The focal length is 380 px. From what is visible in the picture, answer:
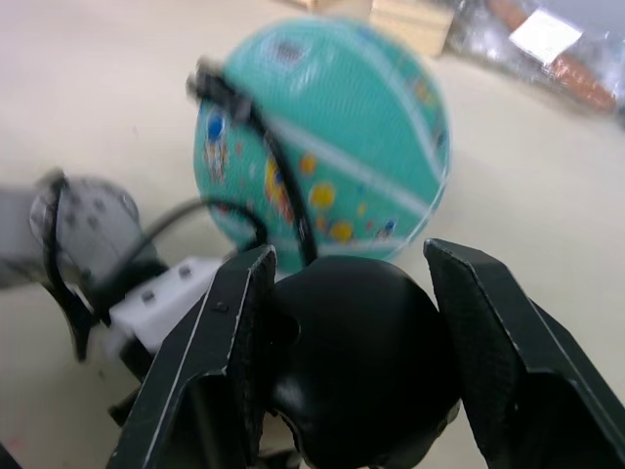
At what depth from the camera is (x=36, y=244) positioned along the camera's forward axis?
21.9 centimetres

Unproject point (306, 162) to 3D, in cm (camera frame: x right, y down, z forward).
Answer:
(-0.2, -3.6, 20.0)

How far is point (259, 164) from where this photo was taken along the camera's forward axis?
0.678 ft

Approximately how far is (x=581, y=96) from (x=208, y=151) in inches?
17.84

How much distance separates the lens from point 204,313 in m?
0.066

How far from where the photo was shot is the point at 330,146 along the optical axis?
0.201m

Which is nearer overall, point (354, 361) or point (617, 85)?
point (354, 361)

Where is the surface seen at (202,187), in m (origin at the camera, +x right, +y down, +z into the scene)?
(-0.068, -0.028, 0.241)

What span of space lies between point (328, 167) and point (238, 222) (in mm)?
65

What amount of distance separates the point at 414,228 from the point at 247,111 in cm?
12.7

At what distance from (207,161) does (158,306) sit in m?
0.093

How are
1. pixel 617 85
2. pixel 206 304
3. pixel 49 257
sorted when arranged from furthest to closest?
pixel 617 85 → pixel 49 257 → pixel 206 304

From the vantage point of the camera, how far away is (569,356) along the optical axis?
58 mm

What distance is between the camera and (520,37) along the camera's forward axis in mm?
471

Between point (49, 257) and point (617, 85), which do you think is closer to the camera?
point (49, 257)

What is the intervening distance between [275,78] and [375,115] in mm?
57

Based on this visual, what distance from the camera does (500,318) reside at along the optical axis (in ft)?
0.201

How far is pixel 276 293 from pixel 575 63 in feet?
1.771

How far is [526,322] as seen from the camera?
0.199 ft

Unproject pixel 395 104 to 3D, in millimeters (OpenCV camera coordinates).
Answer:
(45, -69, 205)

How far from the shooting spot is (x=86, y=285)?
0.217m

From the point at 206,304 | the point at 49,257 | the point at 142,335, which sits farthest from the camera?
the point at 49,257

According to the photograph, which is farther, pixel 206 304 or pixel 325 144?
pixel 325 144
